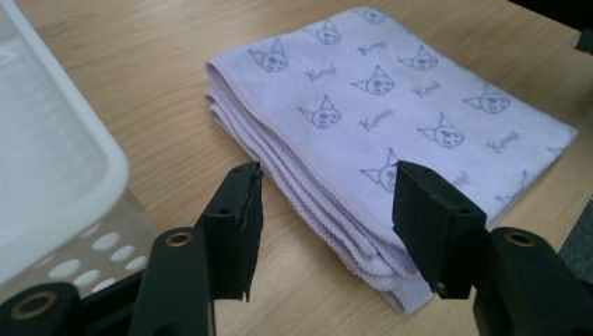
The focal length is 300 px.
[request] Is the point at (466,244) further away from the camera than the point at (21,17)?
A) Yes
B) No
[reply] B
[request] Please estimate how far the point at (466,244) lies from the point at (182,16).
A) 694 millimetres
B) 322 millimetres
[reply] B
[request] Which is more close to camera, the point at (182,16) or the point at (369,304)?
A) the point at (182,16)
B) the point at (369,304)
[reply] B
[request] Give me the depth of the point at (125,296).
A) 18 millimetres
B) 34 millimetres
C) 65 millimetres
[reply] C
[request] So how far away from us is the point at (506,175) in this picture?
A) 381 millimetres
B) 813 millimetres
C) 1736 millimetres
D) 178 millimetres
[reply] D
